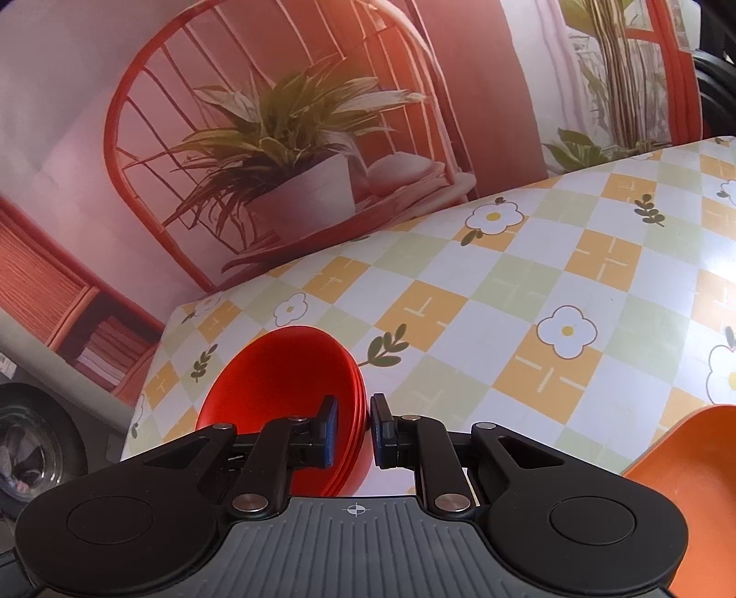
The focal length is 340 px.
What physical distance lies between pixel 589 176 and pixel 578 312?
0.623 feet

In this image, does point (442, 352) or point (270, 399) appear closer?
point (270, 399)

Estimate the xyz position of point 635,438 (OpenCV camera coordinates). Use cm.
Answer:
(16.4, 6.7, 13.9)

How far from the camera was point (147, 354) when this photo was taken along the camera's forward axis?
56.1cm

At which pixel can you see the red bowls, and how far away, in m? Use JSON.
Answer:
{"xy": [281, 373], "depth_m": 0.195}

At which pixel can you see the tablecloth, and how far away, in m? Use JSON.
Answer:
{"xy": [529, 295], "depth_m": 0.232}

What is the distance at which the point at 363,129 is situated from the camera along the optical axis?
364 millimetres

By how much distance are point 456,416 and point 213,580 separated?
0.629 feet

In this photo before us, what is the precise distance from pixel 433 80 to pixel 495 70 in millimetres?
84

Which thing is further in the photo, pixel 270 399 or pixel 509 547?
pixel 270 399

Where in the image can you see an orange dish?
(690, 483)

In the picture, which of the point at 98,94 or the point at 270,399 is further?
the point at 98,94

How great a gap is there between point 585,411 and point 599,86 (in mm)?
456

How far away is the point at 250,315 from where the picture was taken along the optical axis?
0.37 metres

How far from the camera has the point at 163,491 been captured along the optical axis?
5.5 centimetres

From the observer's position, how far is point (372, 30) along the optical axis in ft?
0.88

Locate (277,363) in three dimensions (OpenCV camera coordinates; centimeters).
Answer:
(-4.2, 2.4, 19.4)

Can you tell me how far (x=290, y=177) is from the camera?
1.303 ft

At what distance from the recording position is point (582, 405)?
0.17 metres

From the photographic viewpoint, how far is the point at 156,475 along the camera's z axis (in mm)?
60
